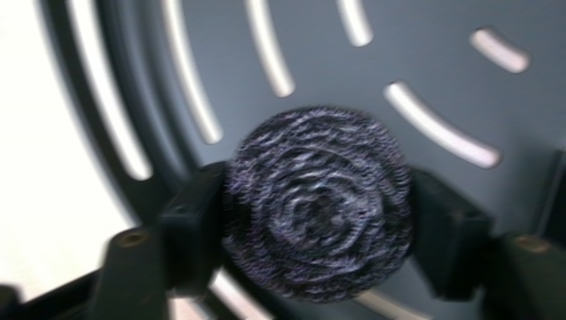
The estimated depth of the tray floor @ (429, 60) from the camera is 0.122 m.
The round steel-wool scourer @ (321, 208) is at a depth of 0.063 m.
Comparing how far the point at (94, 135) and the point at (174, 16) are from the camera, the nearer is the point at (94, 135).
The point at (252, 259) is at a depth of 0.070 m.
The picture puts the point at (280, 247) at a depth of 0.066 m.
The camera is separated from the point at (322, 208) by 0.063 m.
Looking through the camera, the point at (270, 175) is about 0.067 m away.
